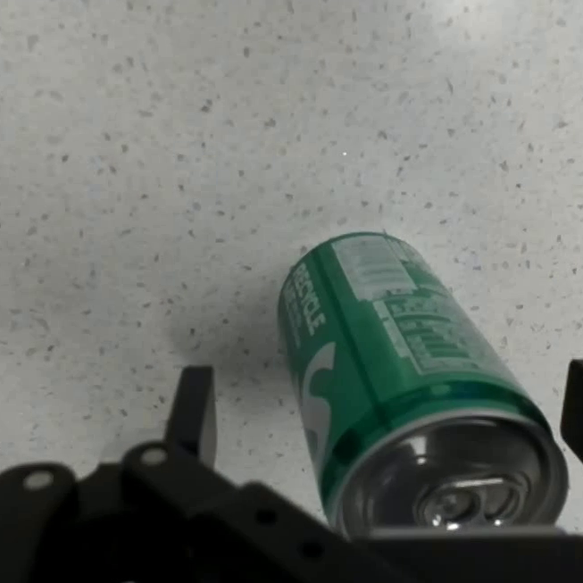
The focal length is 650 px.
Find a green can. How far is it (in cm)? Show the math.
Pixel: (408, 385)
Edge pixels: (301, 415), (505, 365)
Span in the image = √((505 − 301)² + (415 − 365)²) = 210 px
Actual span ≈ 5.3 cm
Distance from the camera = focal length × actual span / span in the image = 650 × 5.3 / 210 = 16.4 cm
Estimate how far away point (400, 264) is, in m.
0.20
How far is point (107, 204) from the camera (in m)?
0.22
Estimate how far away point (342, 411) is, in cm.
15.7
